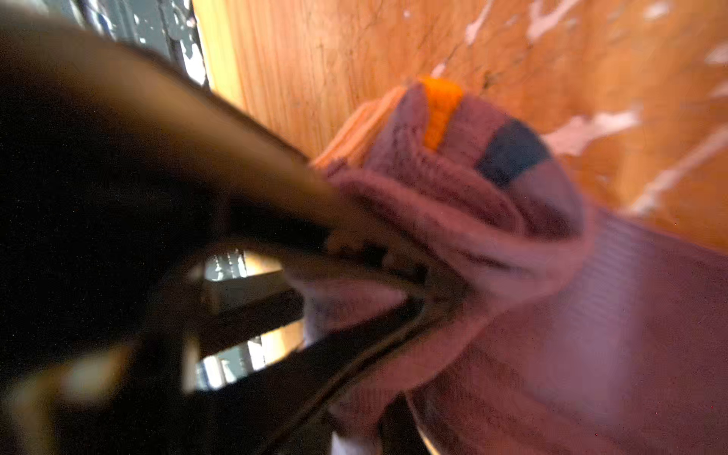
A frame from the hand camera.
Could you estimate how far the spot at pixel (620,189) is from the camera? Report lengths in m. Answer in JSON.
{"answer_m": 0.063}

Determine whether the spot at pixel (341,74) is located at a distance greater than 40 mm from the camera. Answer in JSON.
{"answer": true}

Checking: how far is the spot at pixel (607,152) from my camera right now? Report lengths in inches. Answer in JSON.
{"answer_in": 2.5}

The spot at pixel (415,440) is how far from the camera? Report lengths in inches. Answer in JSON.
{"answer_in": 2.3}

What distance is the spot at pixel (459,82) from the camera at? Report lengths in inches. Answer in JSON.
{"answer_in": 2.8}

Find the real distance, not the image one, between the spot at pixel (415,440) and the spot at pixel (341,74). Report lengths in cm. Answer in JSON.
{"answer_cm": 9.8}

